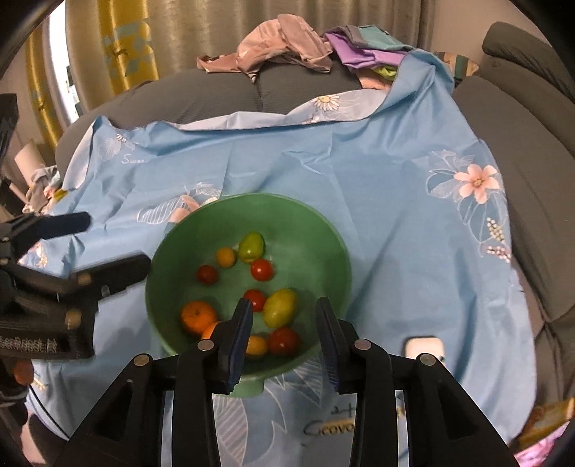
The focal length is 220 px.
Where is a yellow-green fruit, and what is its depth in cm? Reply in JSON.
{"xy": [278, 313], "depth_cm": 22.1}
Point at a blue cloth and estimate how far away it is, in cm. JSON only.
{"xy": [422, 222], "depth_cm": 34.2}
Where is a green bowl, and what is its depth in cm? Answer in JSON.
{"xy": [306, 250], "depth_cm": 27.3}
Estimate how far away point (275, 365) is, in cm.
19.8
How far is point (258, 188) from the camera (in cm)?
36.2
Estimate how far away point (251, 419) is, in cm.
17.4
